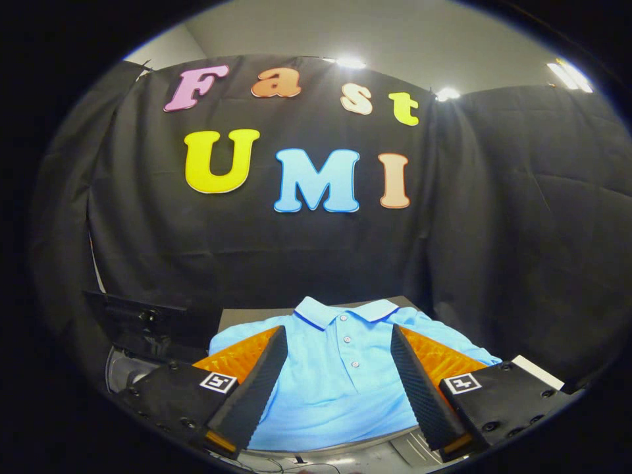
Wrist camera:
| which farther the worktop at <247, 317> vs the light blue polo shirt at <340, 388> | The worktop. |
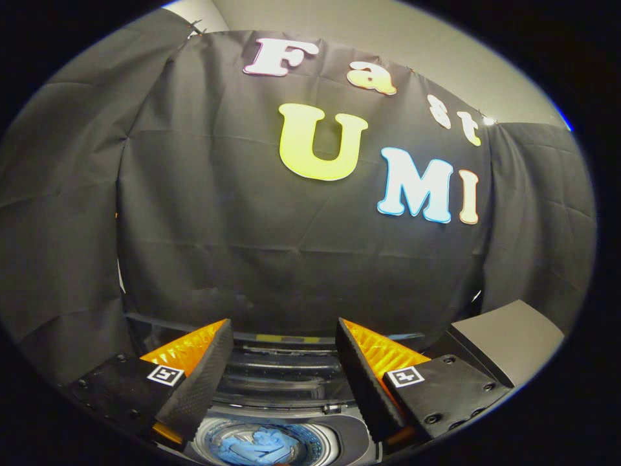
| which farther the surface at <363, 290> vs the surface at <238, 229> | The surface at <363, 290>. |
